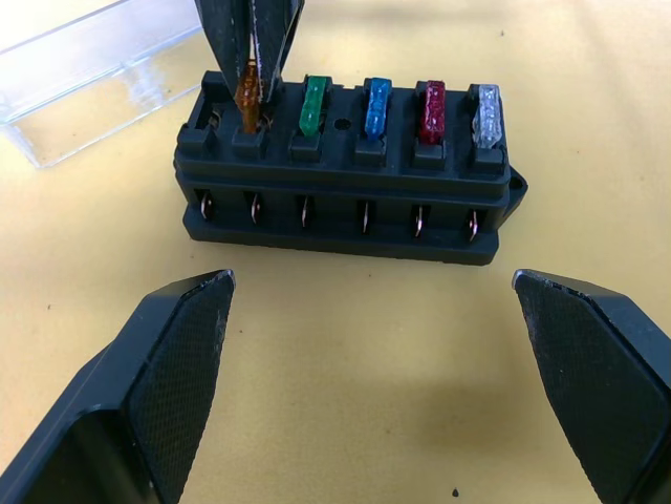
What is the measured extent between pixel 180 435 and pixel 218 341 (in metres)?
0.023

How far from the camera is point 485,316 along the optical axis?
0.370 ft

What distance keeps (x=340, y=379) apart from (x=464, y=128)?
75 mm

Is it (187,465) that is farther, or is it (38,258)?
(38,258)

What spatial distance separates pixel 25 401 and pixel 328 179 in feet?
0.322

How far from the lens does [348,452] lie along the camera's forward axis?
0.322 feet

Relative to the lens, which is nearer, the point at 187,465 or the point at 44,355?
the point at 187,465

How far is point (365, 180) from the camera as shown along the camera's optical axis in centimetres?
10.7

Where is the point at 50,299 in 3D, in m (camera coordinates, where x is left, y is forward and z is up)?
(0.084, 0.121, -0.015)

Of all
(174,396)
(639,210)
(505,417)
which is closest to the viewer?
(174,396)

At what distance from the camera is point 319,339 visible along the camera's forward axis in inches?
4.43

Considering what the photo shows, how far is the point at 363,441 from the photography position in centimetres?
9.9

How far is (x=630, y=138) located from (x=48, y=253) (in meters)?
0.199

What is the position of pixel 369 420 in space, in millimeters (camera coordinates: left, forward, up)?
(-9, 101, -42)

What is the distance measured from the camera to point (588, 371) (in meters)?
0.072

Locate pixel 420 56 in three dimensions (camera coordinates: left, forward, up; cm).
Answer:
(-3.5, 17.0, 7.9)

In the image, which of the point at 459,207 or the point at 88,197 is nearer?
the point at 459,207

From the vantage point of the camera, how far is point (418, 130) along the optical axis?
108 millimetres

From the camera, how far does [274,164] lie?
0.107 m

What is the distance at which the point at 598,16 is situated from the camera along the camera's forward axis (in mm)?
178

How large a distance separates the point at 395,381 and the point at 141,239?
0.089 metres

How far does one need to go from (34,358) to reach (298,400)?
0.244 ft

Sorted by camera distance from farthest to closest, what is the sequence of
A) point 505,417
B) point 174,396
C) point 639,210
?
point 639,210 → point 505,417 → point 174,396
